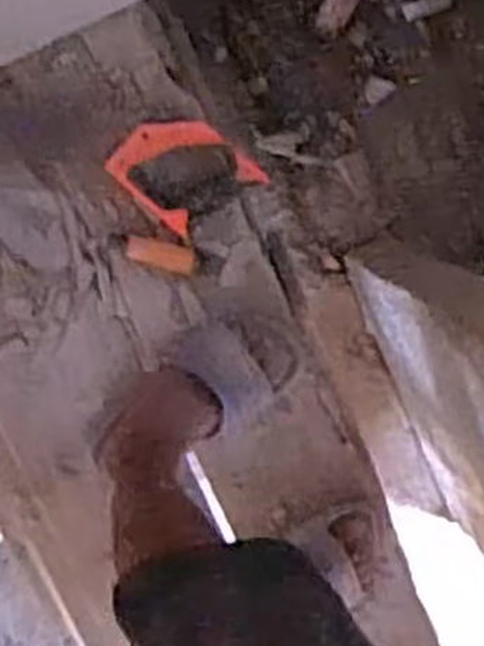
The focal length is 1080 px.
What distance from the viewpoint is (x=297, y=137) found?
2515 millimetres

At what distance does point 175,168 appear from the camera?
1.212m

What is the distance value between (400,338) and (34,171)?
1.112 m

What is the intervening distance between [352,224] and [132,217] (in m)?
1.428

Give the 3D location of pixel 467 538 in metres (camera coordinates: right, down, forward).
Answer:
(0.536, 0.512, 2.656)

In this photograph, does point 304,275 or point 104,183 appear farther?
point 304,275

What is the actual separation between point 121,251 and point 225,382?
0.640 feet

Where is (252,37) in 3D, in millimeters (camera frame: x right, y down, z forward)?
(25, -653, 2433)

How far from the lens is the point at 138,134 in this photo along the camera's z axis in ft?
3.932

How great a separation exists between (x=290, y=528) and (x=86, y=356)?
315mm

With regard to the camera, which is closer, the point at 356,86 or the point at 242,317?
the point at 242,317

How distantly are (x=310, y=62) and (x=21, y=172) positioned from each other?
4.660ft

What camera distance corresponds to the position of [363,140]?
2.556 metres

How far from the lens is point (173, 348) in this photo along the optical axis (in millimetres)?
1271

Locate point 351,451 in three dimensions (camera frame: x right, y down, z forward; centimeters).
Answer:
(13.0, 15.2, 131.5)

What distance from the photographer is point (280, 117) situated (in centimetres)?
248.3

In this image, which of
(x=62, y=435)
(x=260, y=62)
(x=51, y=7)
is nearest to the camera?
(x=51, y=7)

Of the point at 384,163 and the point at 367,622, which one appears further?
the point at 384,163

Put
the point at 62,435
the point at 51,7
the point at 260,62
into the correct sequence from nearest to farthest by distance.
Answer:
the point at 51,7
the point at 62,435
the point at 260,62

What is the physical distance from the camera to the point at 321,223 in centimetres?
256.9

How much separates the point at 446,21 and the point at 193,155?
144.9cm

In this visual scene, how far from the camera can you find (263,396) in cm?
127.2

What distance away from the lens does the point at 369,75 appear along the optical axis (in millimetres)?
2502
